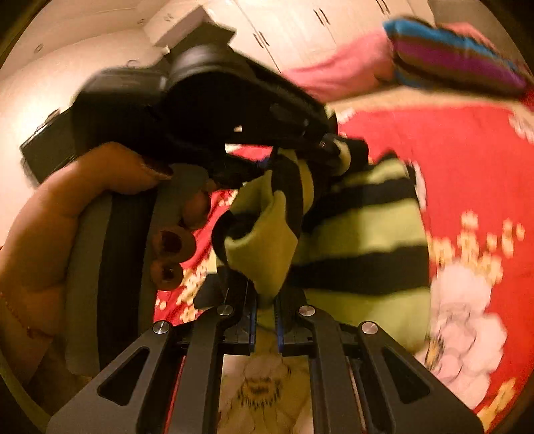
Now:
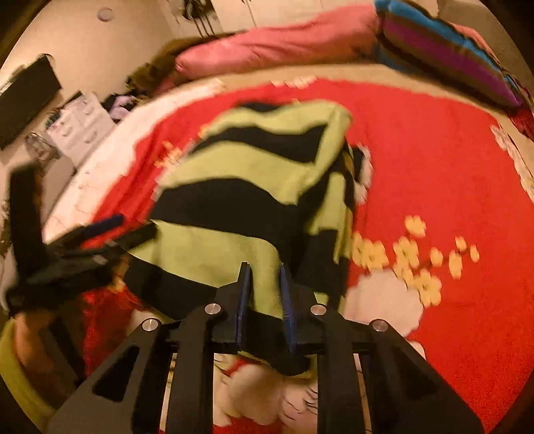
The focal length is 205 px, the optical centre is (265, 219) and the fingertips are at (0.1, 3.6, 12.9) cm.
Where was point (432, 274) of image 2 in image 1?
[491, 257]
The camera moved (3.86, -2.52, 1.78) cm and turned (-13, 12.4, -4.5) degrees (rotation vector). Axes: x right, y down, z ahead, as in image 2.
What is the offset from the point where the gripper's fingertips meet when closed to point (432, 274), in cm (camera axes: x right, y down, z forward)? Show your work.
In image 1: (491, 257)
Lens distortion: too large to triangulate
Depth ≈ 12.5 cm
Right of the camera ≈ 14.1 cm
Down from the camera ≈ 4.6 cm
Offset = (right, down, depth) - fingertips = (14.1, 4.6, 12.5) - (0.1, 3.6, 12.9) = (14.0, 1.0, -0.4) cm
If I closed now, would that point be between the fingertips? no
